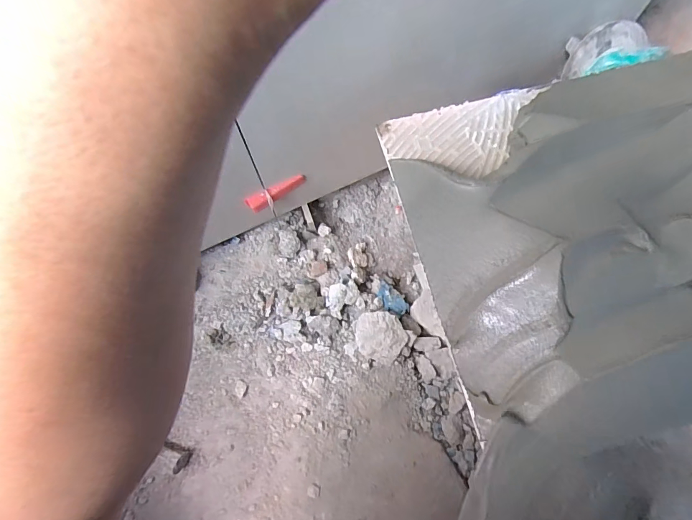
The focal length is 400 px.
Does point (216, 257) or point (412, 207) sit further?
point (216, 257)

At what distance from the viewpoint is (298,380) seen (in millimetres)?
563

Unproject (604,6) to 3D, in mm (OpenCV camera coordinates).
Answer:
(339, -333, 526)

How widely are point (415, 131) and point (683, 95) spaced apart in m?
0.257

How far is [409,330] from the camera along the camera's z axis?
1.932ft

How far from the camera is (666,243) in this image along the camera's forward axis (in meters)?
0.334

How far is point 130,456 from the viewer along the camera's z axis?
132 millimetres

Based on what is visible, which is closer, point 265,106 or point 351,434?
point 265,106

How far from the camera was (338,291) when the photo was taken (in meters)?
0.582

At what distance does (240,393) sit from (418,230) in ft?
1.149

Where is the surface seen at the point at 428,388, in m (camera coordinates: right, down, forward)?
(0.118, 0.184, 0.572)

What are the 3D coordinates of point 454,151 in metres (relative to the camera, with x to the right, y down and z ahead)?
(0.114, -0.114, 0.421)

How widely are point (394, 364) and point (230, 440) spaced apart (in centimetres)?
24.5

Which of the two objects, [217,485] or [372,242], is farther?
[372,242]

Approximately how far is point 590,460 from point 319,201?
48.7cm

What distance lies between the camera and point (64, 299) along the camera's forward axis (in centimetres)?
7.4

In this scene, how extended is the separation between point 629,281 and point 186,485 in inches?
21.89

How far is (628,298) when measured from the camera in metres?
0.332

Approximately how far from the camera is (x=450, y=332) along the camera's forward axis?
35.9 cm

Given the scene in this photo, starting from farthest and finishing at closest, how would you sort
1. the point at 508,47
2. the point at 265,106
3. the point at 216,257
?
the point at 216,257 → the point at 508,47 → the point at 265,106

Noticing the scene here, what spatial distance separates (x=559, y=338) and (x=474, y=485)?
0.429 feet

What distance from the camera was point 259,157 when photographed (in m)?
0.511

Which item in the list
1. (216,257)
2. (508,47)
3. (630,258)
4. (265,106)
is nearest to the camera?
(630,258)
